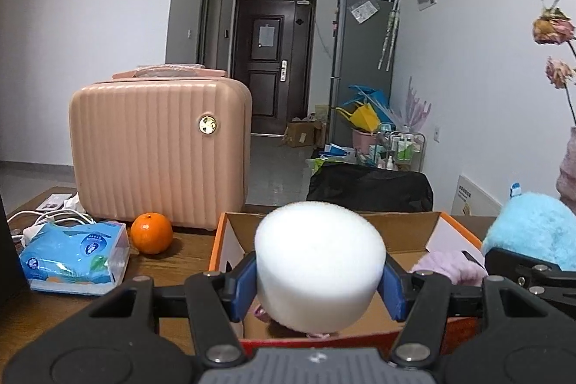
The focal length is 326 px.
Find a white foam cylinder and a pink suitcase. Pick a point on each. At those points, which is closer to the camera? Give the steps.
White foam cylinder: pixel (319, 262), depth ≈ 12.0 cm
Pink suitcase: pixel (161, 149), depth ≈ 43.6 cm
Compare the depths: 12.0 < 43.6
Answer: white foam cylinder
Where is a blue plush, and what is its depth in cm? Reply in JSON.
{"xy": [538, 232], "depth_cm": 15.8}
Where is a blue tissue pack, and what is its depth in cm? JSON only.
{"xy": [76, 256], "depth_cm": 29.6}
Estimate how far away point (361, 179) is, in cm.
128.8
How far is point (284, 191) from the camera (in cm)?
291.2
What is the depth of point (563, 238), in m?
0.157
